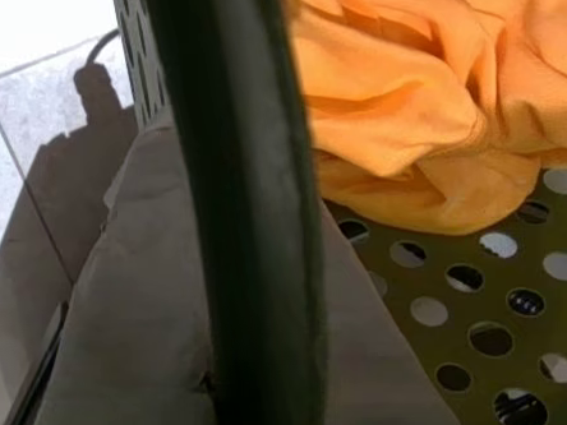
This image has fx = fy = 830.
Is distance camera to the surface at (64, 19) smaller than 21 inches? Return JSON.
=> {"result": false}
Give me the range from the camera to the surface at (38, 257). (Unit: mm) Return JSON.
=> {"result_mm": 769}
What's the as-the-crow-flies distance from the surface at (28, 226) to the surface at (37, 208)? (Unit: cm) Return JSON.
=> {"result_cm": 2.0}
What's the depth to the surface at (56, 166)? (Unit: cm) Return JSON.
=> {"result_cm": 74.4}
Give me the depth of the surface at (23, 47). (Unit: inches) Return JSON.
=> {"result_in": 27.2}
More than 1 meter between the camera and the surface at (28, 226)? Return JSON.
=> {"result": false}
